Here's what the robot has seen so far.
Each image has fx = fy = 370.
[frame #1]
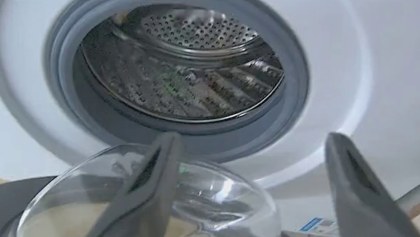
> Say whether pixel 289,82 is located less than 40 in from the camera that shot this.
yes
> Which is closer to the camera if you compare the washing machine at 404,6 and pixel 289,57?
The washing machine at 404,6 is in front.
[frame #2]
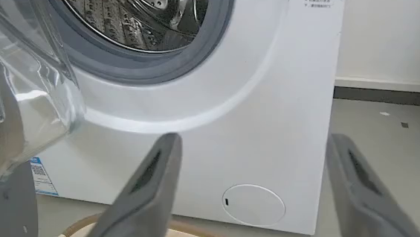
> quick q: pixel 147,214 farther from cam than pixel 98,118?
no
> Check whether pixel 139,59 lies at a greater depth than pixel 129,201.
yes
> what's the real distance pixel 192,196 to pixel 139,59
roughly 10.2 in
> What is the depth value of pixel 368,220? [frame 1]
3.0 in or so.
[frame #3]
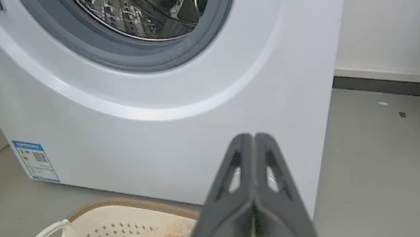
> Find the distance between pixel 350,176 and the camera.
I'd say 30.1 in.
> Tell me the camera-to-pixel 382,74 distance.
The depth is 37.3 in.
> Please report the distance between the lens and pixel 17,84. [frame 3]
The depth is 25.1 in.
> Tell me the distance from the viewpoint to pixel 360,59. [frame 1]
The depth is 16.5 in.
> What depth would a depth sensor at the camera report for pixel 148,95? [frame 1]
The depth is 26.3 in.
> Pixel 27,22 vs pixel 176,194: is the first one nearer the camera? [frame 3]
yes
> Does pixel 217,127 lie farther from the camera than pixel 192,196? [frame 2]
no
